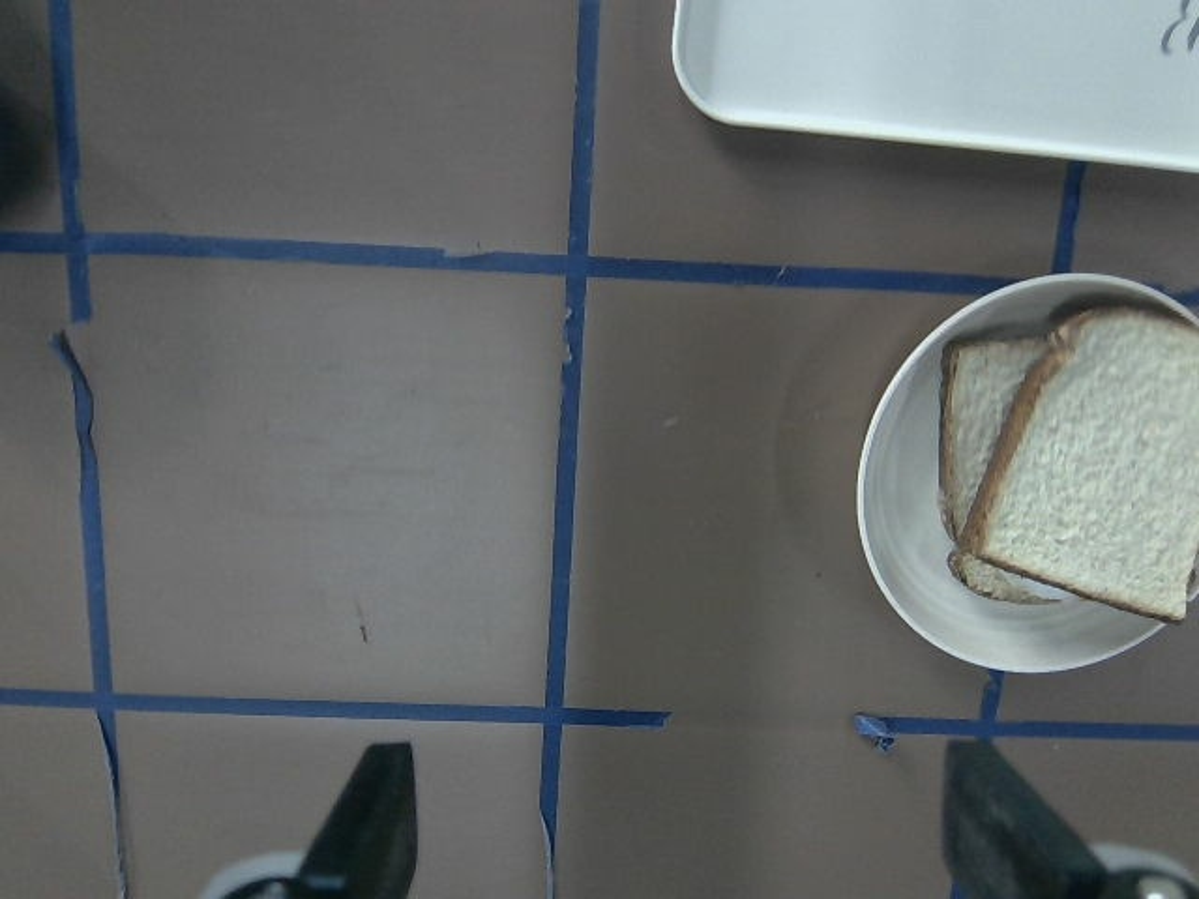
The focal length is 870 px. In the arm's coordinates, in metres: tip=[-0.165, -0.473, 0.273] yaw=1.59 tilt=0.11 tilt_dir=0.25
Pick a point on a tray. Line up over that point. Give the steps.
Tray: pixel (1072, 79)
Where the gripper would land: (615, 447)
Offset right in the picture ≈ 0.218 m
Offset up in the picture ≈ 0.177 m
Picture right, in the arm's axes = (cos(yaw), sin(yaw)) = (cos(1.59), sin(1.59)) = (-0.019, 1.000)
Picture up, in the arm's axes = (-sin(yaw), cos(yaw)) = (-1.000, -0.019)
Move = offset right · picture right + offset up · picture up = 0.218 · (-0.019, 1.000) + 0.177 · (-1.000, -0.019) = (-0.181, 0.215) m
New position = tip + move = (-0.165, -0.473) + (-0.181, 0.215) = (-0.346, -0.258) m
Length of the move = √((-0.181)² + 0.215²) = 0.281 m
Lined up before moving (within 0.02 m)? 0.281 ≥ 0.02, so no
